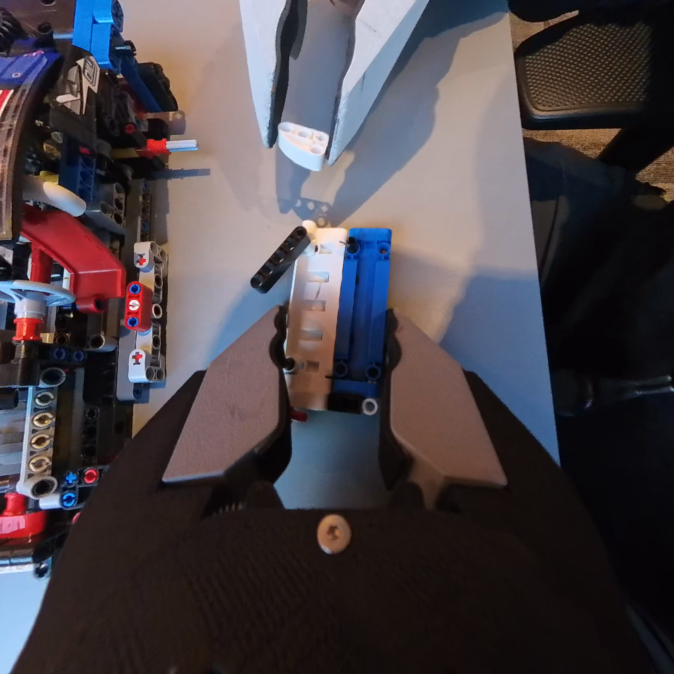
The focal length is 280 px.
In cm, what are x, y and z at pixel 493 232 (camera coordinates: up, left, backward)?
(6.0, -9.0, -16.3)

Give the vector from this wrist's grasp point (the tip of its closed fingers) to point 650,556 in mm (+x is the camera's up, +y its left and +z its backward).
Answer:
(-134, -169, 0)

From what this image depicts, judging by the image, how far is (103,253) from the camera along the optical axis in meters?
0.124

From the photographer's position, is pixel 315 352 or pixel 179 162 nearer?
pixel 315 352

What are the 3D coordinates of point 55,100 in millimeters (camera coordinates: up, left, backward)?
(84, 101, -101)

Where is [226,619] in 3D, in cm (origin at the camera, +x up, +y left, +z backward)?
(-4.1, 1.6, -4.1)

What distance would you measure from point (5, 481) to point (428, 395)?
6.51 inches

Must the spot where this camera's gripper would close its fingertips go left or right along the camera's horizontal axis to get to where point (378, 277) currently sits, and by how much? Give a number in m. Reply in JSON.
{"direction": "right", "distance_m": 0.022}

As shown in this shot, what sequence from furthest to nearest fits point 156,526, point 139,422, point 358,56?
point 139,422, point 358,56, point 156,526

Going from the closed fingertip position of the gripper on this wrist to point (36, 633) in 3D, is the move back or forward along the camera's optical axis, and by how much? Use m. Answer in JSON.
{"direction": "back", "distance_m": 0.110}

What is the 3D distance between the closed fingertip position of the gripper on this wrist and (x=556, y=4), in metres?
0.265

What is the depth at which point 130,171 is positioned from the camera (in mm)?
158

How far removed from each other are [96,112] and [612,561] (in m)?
0.366

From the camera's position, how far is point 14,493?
0.113m

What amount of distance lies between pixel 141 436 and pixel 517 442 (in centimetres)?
9.4

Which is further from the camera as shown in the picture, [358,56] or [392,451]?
[358,56]

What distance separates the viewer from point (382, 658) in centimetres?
3.8

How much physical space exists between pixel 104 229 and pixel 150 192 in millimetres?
33

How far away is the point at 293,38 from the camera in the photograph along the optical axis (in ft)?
0.380

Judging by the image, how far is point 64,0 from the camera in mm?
128

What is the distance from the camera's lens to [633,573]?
167 mm

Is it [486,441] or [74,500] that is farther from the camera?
[74,500]

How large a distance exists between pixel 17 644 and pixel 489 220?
31.3cm

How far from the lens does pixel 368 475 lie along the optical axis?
0.464 feet

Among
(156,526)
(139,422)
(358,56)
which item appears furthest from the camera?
(139,422)

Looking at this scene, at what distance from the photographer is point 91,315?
0.132m

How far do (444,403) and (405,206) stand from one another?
0.127 m
